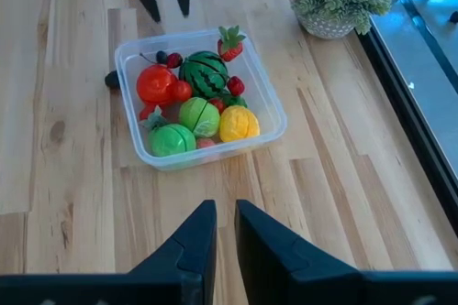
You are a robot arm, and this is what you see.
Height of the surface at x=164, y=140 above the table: 4.0 cm
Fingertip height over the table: 24.7 cm
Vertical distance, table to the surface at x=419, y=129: 1.5 cm
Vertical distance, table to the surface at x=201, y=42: 6.6 cm
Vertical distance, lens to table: 35.2 cm
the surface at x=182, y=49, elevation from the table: 6.1 cm
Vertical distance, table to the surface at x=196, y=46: 6.2 cm
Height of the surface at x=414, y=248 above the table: 0.0 cm
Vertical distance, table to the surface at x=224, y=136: 3.1 cm
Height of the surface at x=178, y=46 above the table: 6.4 cm
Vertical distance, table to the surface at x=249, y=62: 6.2 cm
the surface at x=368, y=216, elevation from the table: 0.0 cm
